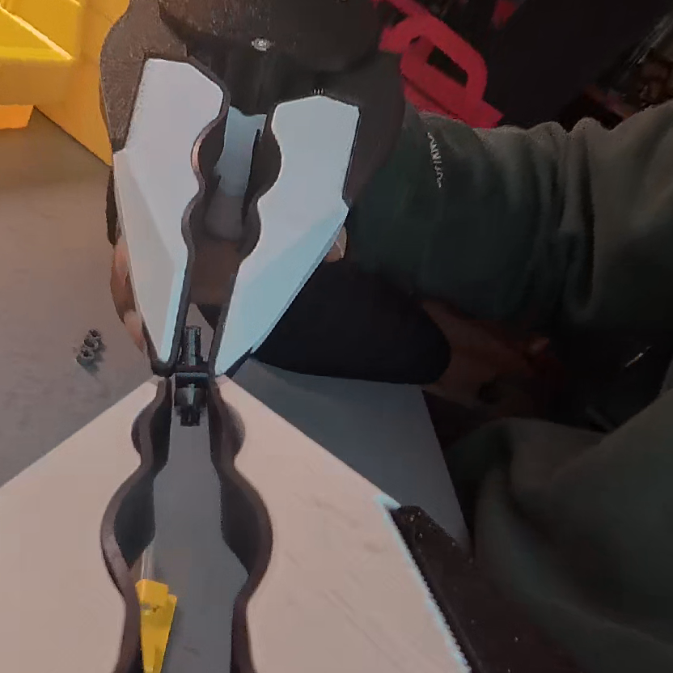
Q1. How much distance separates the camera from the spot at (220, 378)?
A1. 140 mm

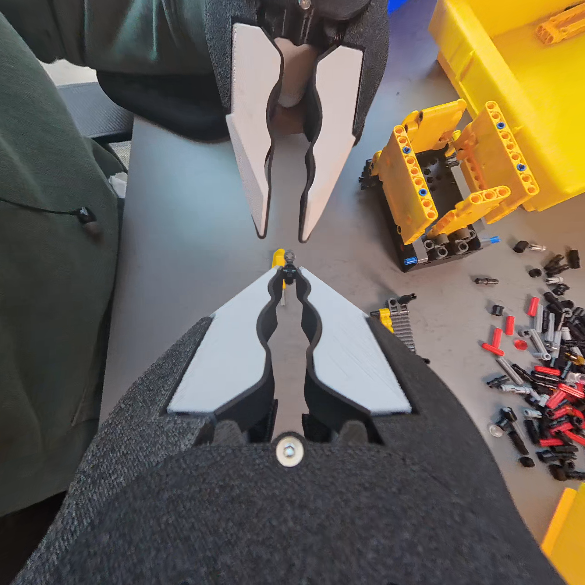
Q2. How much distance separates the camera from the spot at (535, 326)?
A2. 204 mm

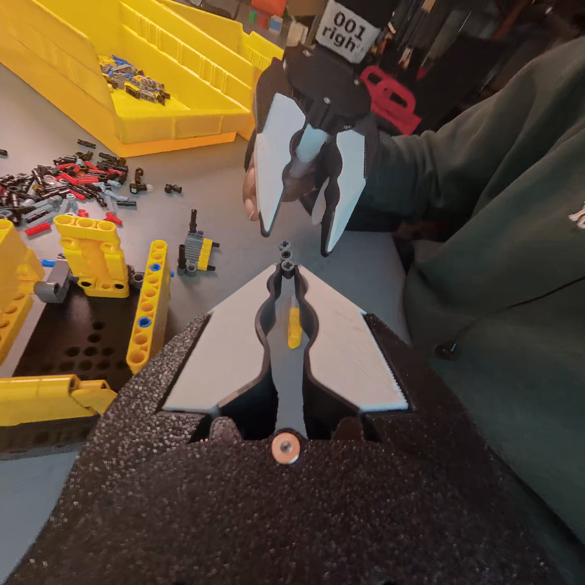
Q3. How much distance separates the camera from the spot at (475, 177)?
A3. 312 mm

